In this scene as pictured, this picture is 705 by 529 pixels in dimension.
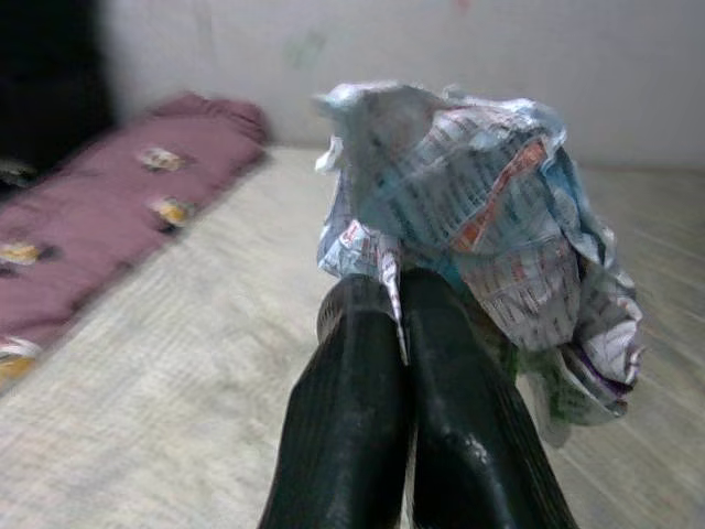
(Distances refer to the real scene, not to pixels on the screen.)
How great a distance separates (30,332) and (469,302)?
77.2cm

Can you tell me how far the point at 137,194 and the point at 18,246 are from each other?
0.831 ft

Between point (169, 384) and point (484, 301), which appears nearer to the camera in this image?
point (484, 301)

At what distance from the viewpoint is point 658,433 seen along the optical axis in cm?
52.9

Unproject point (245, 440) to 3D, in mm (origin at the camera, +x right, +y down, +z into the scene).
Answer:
(-127, 210, 536)

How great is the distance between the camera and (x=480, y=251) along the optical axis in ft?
0.36

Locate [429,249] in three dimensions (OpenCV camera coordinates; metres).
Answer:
(0.018, -0.003, 0.107)

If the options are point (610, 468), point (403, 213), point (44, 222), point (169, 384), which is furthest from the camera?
point (44, 222)

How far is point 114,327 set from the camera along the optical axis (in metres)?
0.71

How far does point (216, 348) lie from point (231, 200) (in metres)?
0.49

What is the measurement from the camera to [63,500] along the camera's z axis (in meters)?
0.48

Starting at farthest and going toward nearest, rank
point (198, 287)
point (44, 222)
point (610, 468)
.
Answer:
point (44, 222)
point (198, 287)
point (610, 468)

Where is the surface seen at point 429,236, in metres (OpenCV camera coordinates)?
(0.018, -0.006, 0.106)

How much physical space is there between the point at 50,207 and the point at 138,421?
0.69 m

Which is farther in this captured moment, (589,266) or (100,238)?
(100,238)

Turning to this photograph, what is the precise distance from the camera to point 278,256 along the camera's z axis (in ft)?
2.83

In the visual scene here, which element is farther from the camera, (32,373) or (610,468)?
(32,373)

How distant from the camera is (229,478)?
49.6 centimetres

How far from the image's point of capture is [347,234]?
0.351 feet

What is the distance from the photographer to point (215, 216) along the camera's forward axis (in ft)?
3.29

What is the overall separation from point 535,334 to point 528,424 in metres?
0.06

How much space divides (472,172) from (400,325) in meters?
0.05

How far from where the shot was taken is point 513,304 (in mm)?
115
